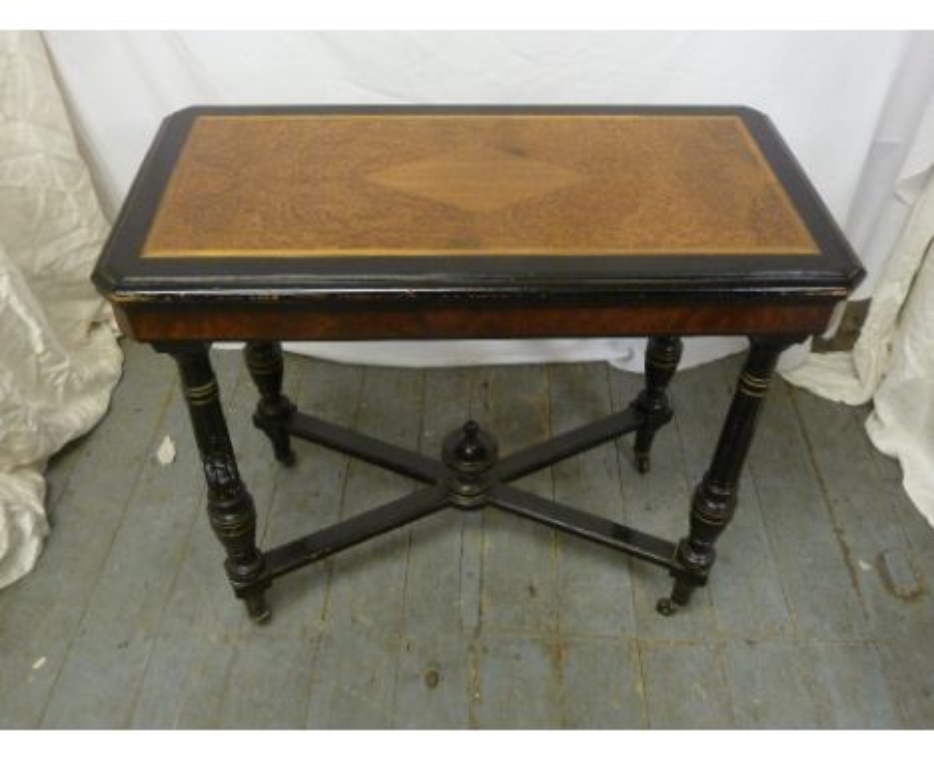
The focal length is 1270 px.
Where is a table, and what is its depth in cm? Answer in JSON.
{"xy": [471, 274], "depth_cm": 142.5}
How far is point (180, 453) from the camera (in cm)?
213.0
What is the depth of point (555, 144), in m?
1.65
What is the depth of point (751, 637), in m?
1.85
